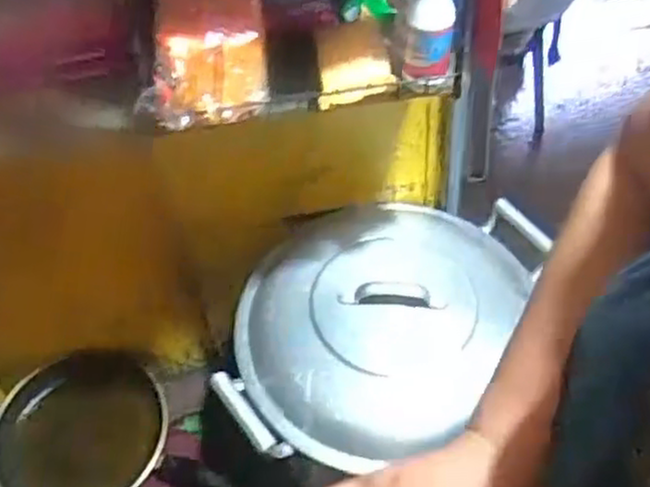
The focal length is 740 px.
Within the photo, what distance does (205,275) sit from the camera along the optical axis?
3.974 ft

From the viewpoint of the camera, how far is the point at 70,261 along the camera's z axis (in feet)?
3.688

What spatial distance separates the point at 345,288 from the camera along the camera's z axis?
1000 mm

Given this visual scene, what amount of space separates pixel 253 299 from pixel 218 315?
1.033 feet

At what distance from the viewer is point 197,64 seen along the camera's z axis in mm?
652

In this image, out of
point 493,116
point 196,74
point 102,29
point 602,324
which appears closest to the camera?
point 602,324

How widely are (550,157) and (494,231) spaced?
117.9 cm

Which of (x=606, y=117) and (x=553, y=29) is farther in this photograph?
(x=606, y=117)

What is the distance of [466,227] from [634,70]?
1414 millimetres

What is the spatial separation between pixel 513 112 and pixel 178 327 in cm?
128.3

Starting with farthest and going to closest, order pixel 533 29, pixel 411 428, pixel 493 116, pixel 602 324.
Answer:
1. pixel 493 116
2. pixel 533 29
3. pixel 411 428
4. pixel 602 324

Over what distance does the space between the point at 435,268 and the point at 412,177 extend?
5.70 inches

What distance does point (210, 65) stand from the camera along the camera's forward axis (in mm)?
658

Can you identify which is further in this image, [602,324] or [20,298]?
[20,298]

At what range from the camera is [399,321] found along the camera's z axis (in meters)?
1.012

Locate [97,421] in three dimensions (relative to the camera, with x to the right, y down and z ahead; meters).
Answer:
(-0.371, 0.289, 1.238)

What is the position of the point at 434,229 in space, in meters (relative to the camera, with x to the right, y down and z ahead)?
(0.156, -0.021, 1.052)

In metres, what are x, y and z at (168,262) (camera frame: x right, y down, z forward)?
(-0.245, 0.029, 1.173)

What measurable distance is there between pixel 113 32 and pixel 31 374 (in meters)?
0.734

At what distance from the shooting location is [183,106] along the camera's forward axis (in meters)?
0.677

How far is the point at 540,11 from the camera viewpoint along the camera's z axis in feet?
5.444

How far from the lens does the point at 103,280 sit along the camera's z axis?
1.167 m

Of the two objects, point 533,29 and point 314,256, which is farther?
point 533,29
